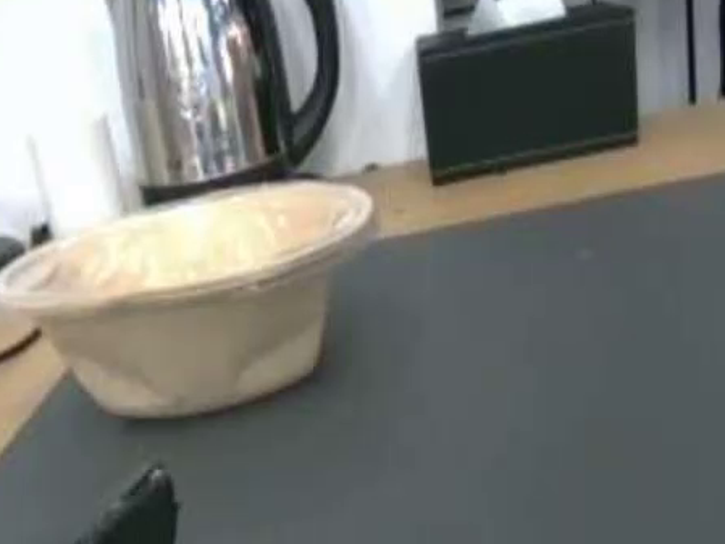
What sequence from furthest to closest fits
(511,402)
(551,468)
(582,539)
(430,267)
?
(430,267) > (511,402) > (551,468) > (582,539)

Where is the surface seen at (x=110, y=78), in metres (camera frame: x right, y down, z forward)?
(-0.257, -0.147, 0.865)

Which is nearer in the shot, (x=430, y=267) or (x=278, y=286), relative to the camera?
(x=278, y=286)

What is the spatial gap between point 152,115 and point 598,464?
52.9cm

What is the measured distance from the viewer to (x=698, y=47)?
108.47 inches

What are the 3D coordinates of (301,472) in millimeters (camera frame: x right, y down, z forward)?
(-26, 67, 347)

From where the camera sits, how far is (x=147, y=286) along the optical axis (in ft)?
1.587

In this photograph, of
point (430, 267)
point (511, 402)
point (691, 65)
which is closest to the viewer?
point (511, 402)

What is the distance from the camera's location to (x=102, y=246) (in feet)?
1.627

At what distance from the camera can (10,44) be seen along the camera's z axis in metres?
0.864

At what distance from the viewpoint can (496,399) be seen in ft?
1.193

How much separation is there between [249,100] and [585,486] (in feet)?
1.672

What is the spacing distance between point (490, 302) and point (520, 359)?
0.249ft

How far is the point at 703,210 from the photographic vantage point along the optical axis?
53.4 cm

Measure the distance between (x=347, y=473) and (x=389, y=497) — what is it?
28 mm

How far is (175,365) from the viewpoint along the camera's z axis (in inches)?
15.53

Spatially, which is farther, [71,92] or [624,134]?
[71,92]

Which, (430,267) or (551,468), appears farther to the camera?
(430,267)

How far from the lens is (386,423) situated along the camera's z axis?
1.209 feet

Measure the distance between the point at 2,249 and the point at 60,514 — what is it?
1.403 feet

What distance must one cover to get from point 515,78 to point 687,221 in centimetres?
23.9

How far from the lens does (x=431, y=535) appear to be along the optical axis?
28.6 centimetres

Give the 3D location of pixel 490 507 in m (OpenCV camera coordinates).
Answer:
(0.049, 0.068, 0.292)
